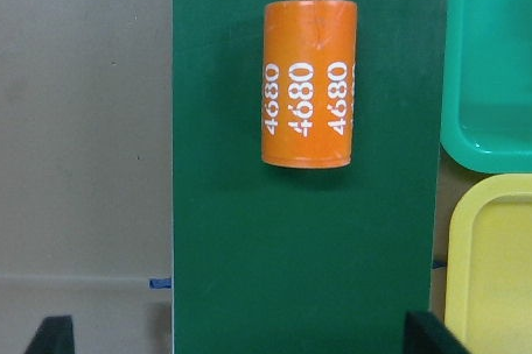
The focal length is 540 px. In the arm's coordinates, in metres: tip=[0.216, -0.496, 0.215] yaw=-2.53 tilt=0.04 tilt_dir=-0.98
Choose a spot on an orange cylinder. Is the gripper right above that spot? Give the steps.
Orange cylinder: at (308, 33)
Spot straight below the gripper: (218, 214)
Error right in the image ≈ 0.047 m
Error up in the image ≈ 0.097 m
Image right, in the arm's axes = (cos(yaw), sin(yaw)) = (cos(-2.53), sin(-2.53)) = (-0.819, -0.574)
Image up, in the arm's axes = (-sin(yaw), cos(yaw)) = (0.574, -0.819)
Move = error right × image right + error up × image up = 0.047 × (-0.819, -0.574) + 0.097 × (0.574, -0.819) = (0.017, -0.106) m
New position = tip + move = (0.216, -0.496) + (0.017, -0.106) = (0.233, -0.602) m
Length of the move = √(0.017² + (-0.106)²) = 0.107 m
Lined up (within 0.02 m)? 0.107 ≥ 0.02, so no
